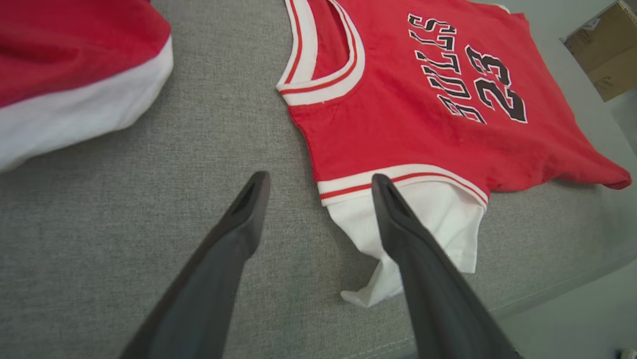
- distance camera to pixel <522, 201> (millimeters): 237
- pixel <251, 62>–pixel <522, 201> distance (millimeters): 265
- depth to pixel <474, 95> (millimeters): 241
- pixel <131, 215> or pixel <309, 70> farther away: pixel <309, 70>
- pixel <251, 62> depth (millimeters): 173
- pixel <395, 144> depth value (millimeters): 189
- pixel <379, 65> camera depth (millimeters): 209
